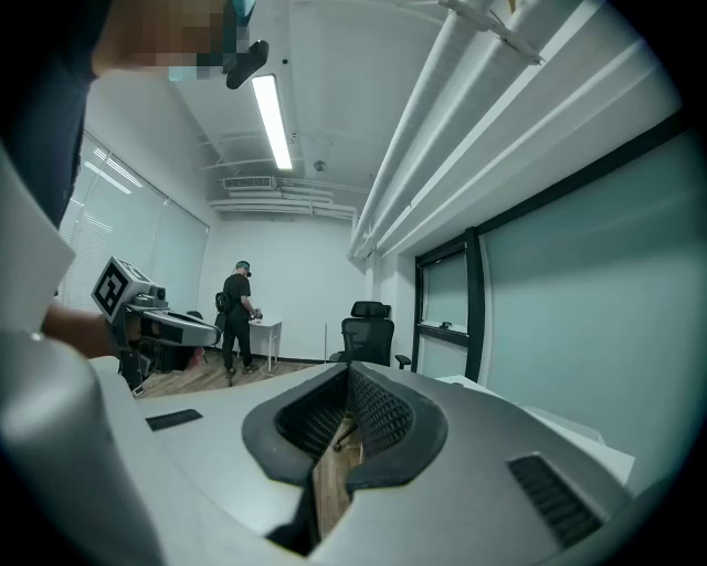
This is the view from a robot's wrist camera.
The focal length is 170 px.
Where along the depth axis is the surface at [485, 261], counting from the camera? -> 111 cm
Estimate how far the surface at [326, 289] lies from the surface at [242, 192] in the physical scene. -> 231 cm
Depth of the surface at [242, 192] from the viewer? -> 241 cm
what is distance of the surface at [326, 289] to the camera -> 306 cm
